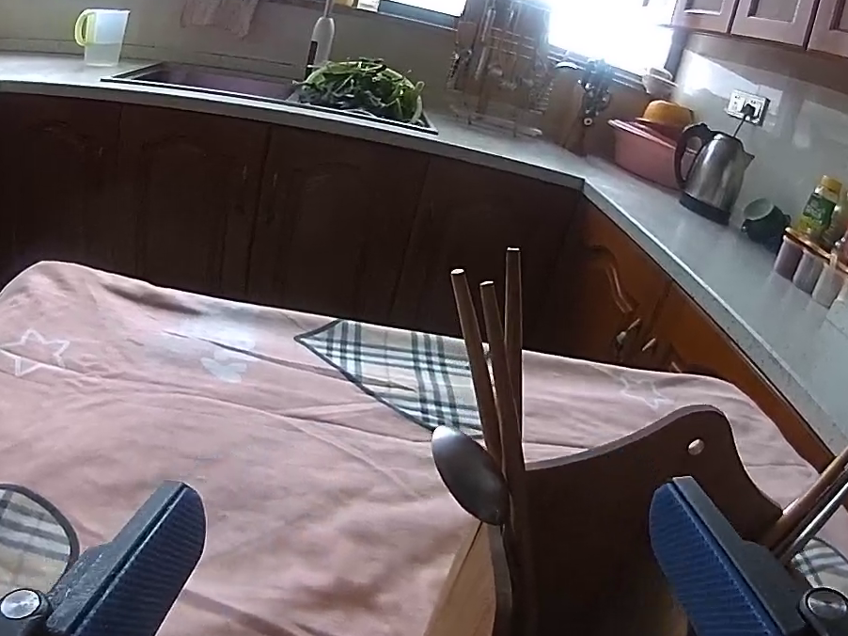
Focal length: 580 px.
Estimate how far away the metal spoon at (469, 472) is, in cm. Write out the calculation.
Physical size ≈ 3.6 cm
Endpoints: (440, 426), (503, 525)
Apparent size = √((503 − 440)² + (525 − 426)²) = 117 px
Depth = focal length × physical size / apparent size = 580 × 3.6 / 117 = 17.8 cm
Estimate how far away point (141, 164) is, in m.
1.162
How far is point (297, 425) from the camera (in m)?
0.402
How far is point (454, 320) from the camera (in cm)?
142.7
